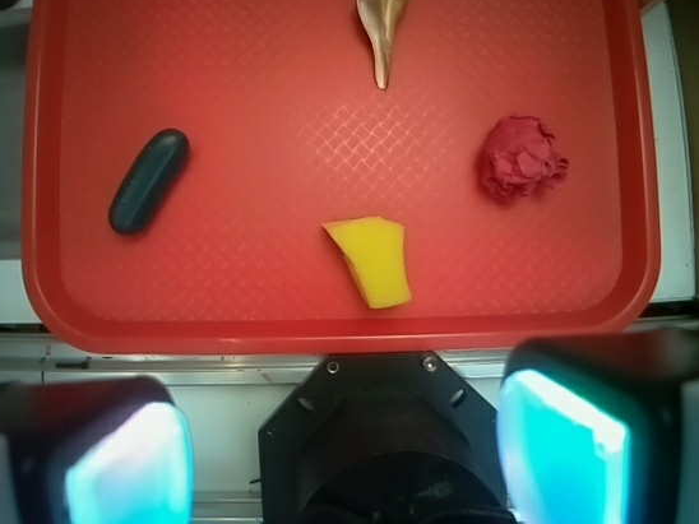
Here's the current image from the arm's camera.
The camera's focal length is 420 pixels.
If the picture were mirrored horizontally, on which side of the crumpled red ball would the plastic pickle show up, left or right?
Right
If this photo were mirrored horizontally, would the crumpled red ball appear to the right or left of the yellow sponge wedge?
Left
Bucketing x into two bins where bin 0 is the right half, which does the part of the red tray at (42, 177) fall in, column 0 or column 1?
Column 1
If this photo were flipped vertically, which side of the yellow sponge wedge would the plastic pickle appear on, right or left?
Left
